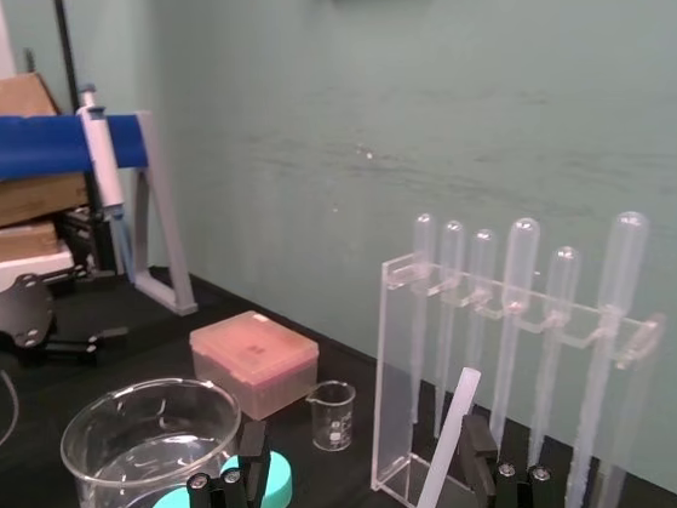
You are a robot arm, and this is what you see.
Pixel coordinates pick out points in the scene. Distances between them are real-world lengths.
Give an estimate of the distance between the point at (57, 207) and the point at (281, 98).
=> 1.124 m
Give an estimate of the distance between the point at (618, 302) and the point at (400, 307).
=> 0.135 m
Give an estimate of the distance between the point at (334, 192) and the point at (285, 124).
=> 0.186 m
